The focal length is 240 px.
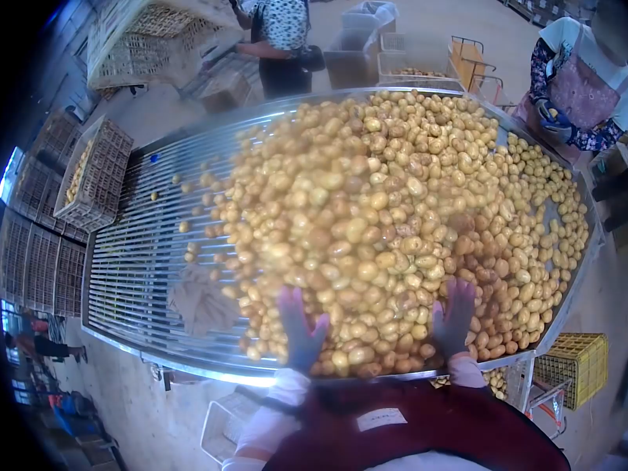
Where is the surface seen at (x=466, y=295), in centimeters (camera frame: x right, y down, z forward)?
(33.9, 13.6, 45.3)

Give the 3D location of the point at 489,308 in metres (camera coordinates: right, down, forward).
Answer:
(0.428, 0.181, 0.459)

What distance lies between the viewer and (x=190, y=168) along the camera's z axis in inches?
33.30

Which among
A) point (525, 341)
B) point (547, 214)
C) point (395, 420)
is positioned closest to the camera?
point (395, 420)

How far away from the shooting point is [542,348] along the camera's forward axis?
14.41 inches

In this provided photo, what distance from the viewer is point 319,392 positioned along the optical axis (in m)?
0.448

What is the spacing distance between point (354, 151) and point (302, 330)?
1.308 ft

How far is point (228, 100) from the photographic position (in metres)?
1.609

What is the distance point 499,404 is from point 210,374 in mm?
678

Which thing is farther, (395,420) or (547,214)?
(547,214)

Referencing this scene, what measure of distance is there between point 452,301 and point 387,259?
0.187m

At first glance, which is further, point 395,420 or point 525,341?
point 525,341

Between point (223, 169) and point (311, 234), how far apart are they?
498mm

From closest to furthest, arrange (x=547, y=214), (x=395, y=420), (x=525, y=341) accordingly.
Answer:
1. (x=395, y=420)
2. (x=525, y=341)
3. (x=547, y=214)

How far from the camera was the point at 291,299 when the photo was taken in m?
0.482

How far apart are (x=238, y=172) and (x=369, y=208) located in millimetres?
501

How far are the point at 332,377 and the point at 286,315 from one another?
201mm

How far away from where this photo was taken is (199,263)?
0.709 meters

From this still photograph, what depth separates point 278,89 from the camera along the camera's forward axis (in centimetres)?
105.6

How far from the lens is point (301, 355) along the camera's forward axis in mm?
445

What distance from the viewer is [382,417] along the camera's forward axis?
241mm

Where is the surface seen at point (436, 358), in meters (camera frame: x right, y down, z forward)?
(0.288, 0.299, 0.471)
